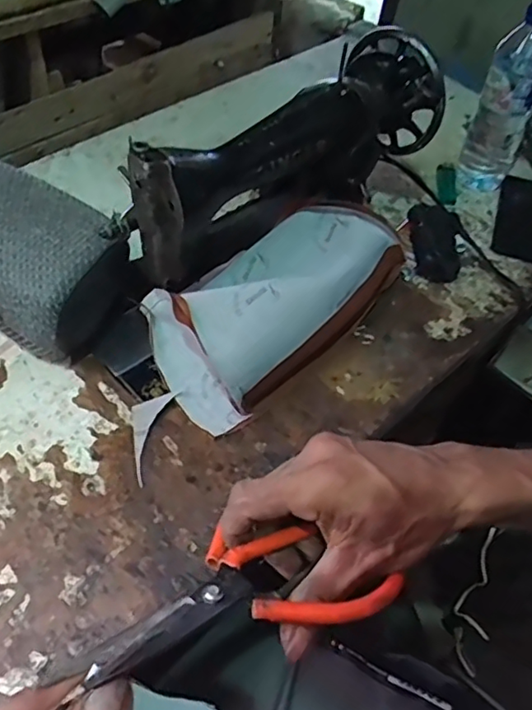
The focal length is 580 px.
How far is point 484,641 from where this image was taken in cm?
101.8

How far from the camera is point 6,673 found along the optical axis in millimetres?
403

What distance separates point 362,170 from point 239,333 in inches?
9.59

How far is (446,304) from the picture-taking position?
64.1cm

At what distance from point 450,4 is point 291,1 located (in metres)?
0.420

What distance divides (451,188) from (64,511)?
0.612 metres

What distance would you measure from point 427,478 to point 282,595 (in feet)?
0.339

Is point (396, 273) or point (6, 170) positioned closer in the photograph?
point (6, 170)

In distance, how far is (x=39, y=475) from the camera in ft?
1.622

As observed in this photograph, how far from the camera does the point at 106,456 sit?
1.659 ft

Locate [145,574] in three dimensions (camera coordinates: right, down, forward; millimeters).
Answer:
(-92, 166, 448)

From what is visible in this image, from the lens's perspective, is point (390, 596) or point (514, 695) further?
point (514, 695)

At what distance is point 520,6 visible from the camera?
0.815 metres

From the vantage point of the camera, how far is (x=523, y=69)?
2.175ft

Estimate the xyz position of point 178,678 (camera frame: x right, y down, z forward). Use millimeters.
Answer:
(-80, 293, 540)

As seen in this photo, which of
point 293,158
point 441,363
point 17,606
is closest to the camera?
point 17,606

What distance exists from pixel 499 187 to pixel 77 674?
746 mm

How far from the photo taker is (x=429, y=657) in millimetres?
1058

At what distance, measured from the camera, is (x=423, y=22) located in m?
1.059

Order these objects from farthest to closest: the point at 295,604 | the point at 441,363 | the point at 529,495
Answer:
the point at 441,363 > the point at 529,495 > the point at 295,604

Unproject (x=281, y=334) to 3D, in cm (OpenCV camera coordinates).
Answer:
(1.4, -1.8, 51.9)

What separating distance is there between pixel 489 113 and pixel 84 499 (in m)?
0.617
